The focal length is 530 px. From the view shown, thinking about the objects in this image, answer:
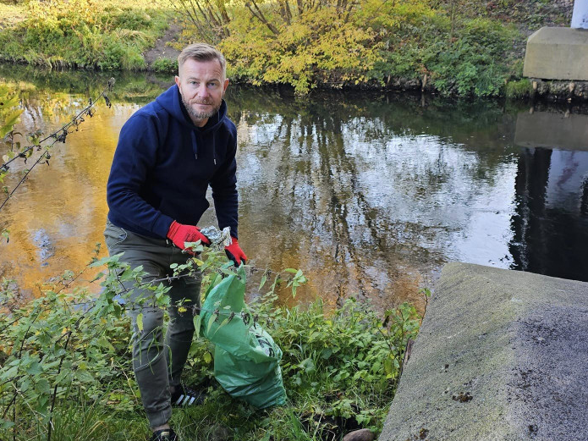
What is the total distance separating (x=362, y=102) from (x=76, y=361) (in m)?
13.6

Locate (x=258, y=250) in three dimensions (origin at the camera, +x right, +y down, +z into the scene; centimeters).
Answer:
(-39, 32, 591)

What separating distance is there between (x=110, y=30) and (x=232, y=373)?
23.0 metres

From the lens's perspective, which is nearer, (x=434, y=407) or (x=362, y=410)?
(x=434, y=407)

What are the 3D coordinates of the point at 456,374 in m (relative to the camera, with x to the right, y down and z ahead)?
(0.55, 0.52, 1.84)

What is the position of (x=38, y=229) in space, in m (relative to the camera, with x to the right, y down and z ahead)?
(-2.95, 0.10, 6.18)

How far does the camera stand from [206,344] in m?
3.27

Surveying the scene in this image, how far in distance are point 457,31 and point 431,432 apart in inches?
688

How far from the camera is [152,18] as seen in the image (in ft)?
75.8

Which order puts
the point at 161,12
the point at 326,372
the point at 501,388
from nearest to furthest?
1. the point at 501,388
2. the point at 326,372
3. the point at 161,12

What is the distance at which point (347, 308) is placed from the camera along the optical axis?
13.9ft

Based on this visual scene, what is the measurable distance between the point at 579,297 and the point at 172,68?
2001 centimetres

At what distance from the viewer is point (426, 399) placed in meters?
1.80

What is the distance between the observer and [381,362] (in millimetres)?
3084

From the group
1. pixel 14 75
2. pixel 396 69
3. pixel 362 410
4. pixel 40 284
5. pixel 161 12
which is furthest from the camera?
pixel 161 12

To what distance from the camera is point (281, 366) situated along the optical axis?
315 centimetres

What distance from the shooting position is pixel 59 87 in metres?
17.2

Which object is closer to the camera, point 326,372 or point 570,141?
point 326,372

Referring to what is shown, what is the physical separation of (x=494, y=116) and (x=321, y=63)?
490 centimetres

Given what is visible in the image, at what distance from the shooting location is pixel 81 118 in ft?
8.44

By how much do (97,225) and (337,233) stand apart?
2862mm

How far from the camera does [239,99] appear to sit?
15.7m

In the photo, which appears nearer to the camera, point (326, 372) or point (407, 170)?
point (326, 372)
